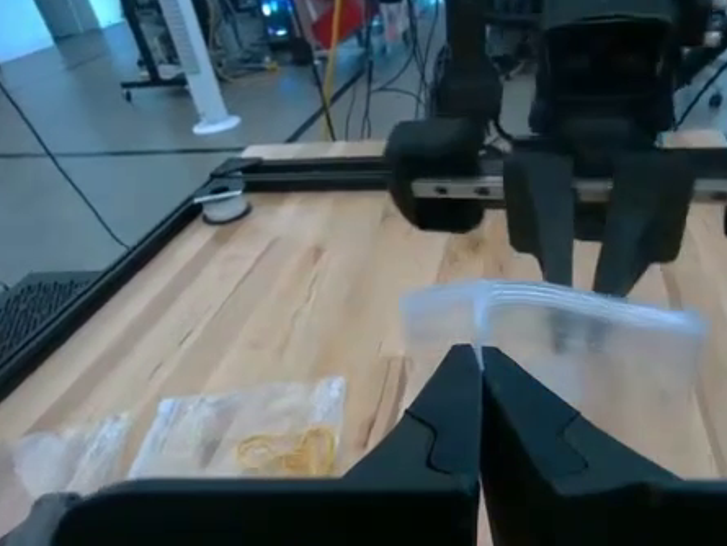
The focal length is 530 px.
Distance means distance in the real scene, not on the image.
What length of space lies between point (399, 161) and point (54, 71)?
18.703 feet

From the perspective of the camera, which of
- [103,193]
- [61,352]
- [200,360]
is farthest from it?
[103,193]

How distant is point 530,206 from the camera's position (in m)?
0.211

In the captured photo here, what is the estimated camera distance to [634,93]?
8.29 inches

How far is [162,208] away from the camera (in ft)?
9.043

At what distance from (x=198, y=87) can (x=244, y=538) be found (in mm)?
3820

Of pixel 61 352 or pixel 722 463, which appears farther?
pixel 61 352

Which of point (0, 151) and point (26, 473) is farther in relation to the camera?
point (0, 151)

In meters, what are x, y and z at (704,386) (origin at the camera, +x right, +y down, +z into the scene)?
(0.258, 0.086, 0.369)

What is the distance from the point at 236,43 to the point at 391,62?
1568mm

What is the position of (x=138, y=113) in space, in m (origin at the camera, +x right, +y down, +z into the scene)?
(-1.704, -1.217, 4.294)

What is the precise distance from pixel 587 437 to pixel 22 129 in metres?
5.162

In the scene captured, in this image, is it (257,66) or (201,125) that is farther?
(257,66)

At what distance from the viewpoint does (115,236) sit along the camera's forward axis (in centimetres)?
255.7

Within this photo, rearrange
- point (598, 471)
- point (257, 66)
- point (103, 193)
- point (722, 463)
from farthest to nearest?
point (257, 66) → point (103, 193) → point (722, 463) → point (598, 471)

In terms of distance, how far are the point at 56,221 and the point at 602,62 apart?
10.124 feet

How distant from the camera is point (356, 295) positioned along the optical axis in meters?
0.546

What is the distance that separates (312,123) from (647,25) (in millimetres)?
3365

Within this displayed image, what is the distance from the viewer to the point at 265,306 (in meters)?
0.559

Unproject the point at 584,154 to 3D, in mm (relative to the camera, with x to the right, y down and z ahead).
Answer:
(95, -51, 218)

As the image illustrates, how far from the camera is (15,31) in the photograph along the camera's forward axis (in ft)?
15.883

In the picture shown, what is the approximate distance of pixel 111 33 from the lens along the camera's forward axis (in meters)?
5.140

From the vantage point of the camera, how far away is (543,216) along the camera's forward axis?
0.204 meters
